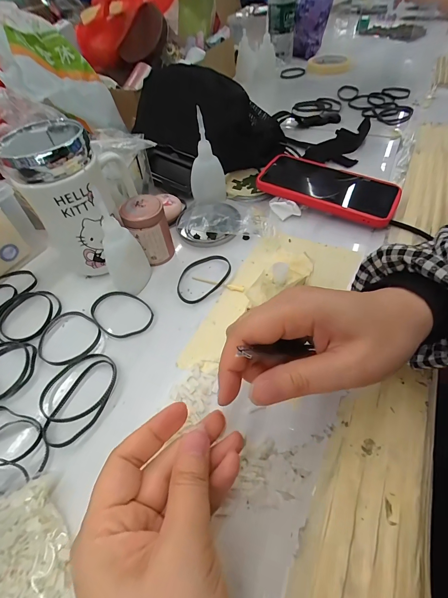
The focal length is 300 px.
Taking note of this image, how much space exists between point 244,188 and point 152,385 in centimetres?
30.3

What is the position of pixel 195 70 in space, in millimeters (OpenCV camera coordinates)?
(-38, -306, 408)

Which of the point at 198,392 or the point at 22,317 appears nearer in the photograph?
the point at 198,392

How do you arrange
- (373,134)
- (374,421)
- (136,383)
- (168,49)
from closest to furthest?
(374,421) → (136,383) → (373,134) → (168,49)

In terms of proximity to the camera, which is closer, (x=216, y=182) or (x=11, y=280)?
(x=11, y=280)

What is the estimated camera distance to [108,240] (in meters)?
0.283

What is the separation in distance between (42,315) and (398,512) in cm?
33.6

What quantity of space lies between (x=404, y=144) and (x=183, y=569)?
1.893 ft

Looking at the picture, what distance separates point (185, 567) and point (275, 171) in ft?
1.921

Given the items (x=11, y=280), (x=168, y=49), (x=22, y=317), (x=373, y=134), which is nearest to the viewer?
(x=22, y=317)

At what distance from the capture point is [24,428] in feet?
0.786

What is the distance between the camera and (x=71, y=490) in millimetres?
213

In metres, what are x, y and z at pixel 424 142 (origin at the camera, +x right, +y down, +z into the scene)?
(0.309, -0.241, 0.468)

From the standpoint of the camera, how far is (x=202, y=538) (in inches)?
5.27

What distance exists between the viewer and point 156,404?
9.78 inches

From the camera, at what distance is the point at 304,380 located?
0.165 m

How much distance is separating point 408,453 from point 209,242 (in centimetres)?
27.4

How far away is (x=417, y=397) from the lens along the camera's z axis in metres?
0.234

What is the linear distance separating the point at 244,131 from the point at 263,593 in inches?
18.88

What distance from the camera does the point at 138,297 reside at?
318 mm

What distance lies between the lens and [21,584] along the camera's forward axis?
0.177 metres

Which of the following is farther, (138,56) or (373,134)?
(138,56)

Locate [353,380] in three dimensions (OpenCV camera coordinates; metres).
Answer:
(0.070, 0.044, 0.164)
